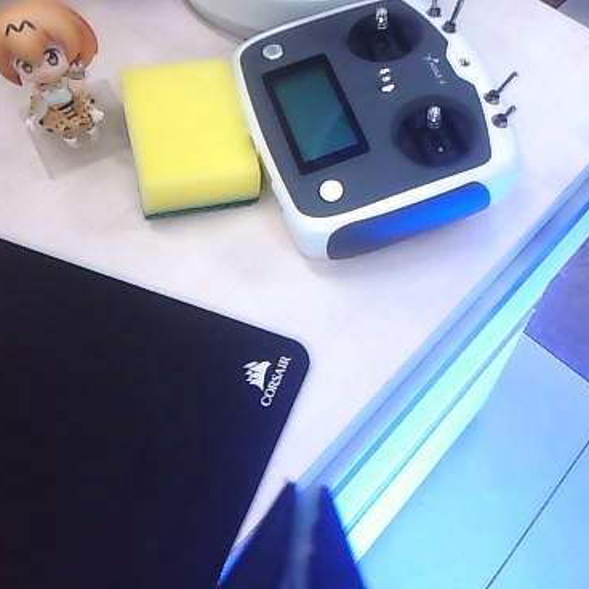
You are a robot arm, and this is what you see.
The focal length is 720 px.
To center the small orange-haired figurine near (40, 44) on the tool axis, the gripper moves 181 millimeters left and 38 millimeters down.
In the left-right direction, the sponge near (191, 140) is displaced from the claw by 107 millimeters left.
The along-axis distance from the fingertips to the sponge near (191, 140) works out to 341 millimeters.
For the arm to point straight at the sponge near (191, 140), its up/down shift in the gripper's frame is 99 millimeters down.
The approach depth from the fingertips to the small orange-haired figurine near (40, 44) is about 333 millimeters.
